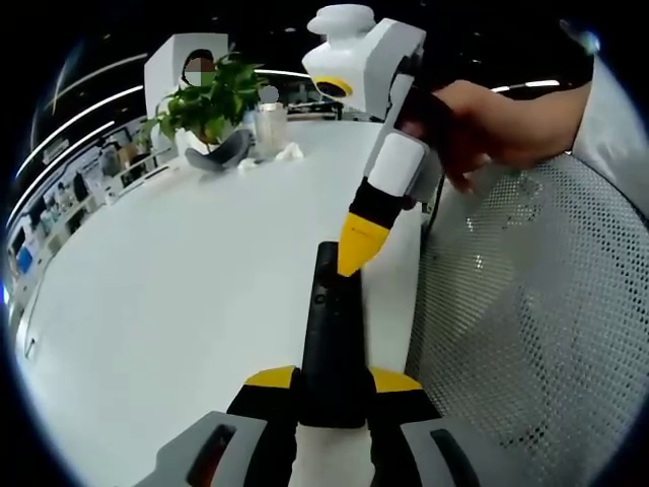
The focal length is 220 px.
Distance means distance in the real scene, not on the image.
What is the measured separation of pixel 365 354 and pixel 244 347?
0.085m

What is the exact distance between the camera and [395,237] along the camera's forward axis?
0.226 metres

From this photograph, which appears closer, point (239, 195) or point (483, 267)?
point (483, 267)

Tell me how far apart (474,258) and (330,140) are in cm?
62.1

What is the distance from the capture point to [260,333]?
14.4 cm

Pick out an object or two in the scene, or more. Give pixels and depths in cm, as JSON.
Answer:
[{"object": "leafy green potted plant", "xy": [208, 101], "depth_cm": 33.8}, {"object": "pale cup-like vessel", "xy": [270, 127], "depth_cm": 41.4}]

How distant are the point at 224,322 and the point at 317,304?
0.254 ft

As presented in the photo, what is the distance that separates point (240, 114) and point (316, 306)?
555mm

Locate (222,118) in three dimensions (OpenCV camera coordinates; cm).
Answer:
(-27.8, -35.1, 38.3)

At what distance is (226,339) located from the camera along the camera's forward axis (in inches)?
5.44

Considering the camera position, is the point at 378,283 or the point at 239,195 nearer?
the point at 378,283

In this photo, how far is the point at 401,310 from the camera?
0.158 meters

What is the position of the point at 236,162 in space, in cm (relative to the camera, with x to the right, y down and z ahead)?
(-24.2, -24.1, 44.3)

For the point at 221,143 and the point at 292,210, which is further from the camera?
the point at 221,143

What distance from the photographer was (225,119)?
0.394 meters

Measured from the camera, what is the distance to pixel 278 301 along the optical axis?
0.166m

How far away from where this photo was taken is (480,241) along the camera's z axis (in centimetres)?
15.2

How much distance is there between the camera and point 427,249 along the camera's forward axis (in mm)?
217
